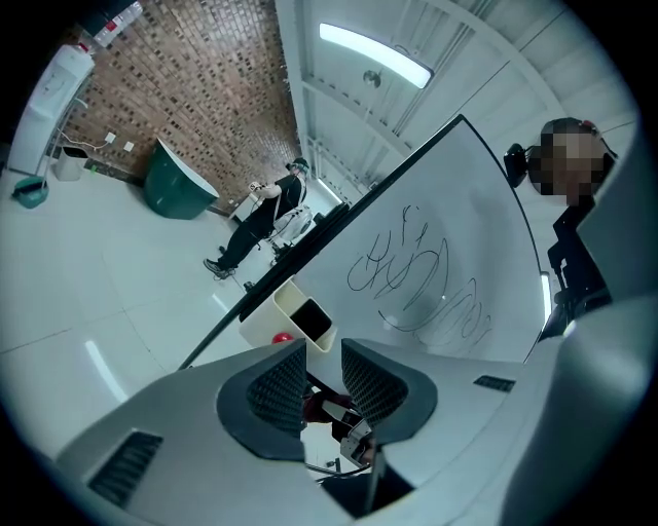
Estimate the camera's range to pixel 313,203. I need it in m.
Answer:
4.248 m.
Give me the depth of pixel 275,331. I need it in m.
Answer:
0.190 m.
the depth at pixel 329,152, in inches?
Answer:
118.7 in.
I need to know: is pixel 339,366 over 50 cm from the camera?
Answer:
No.
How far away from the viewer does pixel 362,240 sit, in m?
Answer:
0.289 m.
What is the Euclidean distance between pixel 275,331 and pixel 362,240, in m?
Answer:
0.214 m.
